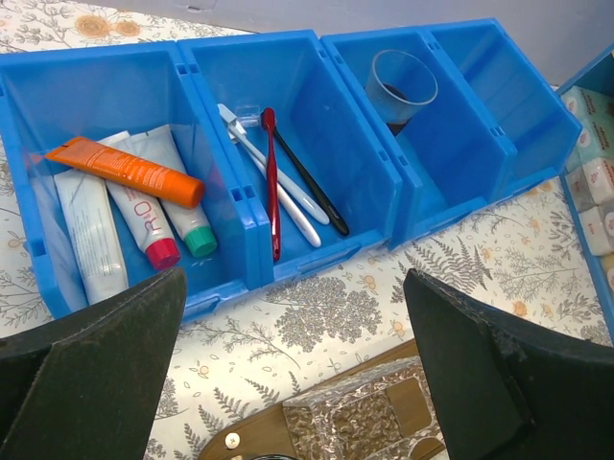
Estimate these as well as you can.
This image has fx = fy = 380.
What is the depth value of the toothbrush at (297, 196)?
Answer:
About 43.3 centimeters from the camera.
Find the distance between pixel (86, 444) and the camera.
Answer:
Looks like 8.2 centimeters.
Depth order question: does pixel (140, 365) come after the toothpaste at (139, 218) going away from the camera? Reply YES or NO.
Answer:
NO
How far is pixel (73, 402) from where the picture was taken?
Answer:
About 7.6 centimeters from the camera.
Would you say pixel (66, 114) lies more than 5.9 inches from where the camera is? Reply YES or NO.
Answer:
YES
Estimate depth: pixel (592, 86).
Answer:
Maybe 60.8 centimeters.
